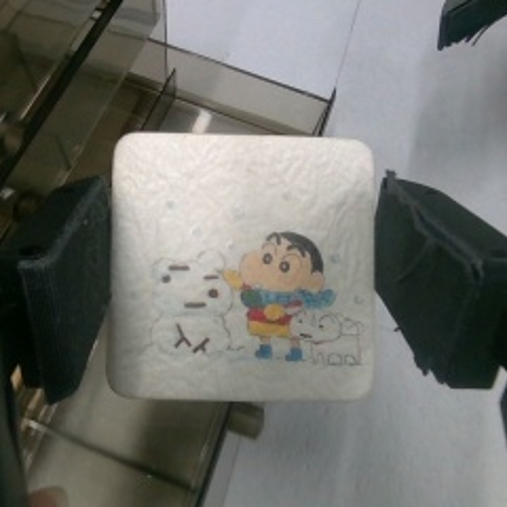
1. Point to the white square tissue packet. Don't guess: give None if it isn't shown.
(237,199)
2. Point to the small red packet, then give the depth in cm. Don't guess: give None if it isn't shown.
None
